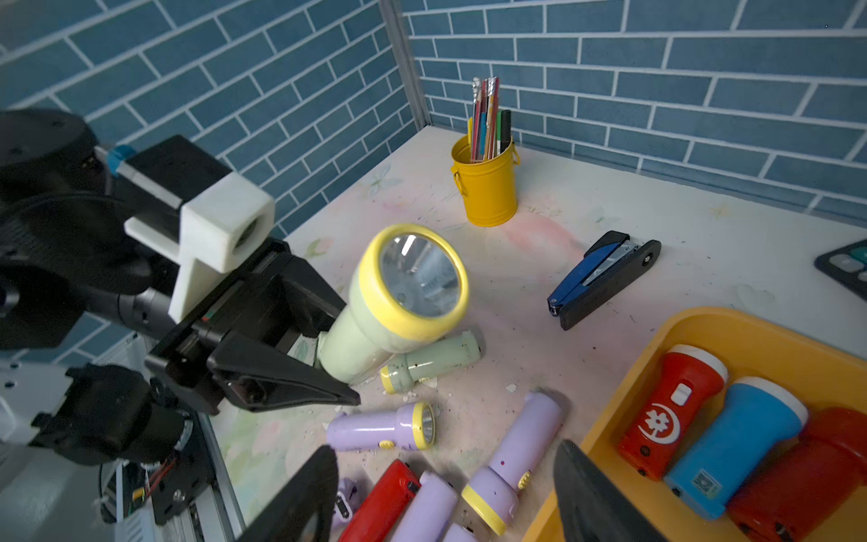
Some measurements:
Operator: Quick check: fingertips to the red flashlight at (395, 490), along the approach axis, how far, in cm? Roughly is fine.
Robot: 12 centimetres.
Operator: Quick check: fingertips to the blue flashlight at (763, 416), along the approach axis, how far, in cm? Roughly is fine.
Robot: 12 centimetres.
Operator: Looking at the wrist feed, should the fingers be moved up or down to point at the red flashlight at (395, 490)?
Robot: Down.
Operator: so is the red flashlight at (395, 490) left of the tool tip or what
Robot: Yes.
Operator: Exercise: find the lateral displacement from the fingertips to the blue flashlight at (763, 416). Give it in cm. Roughly is fine.
Robot: 27 centimetres to the right.
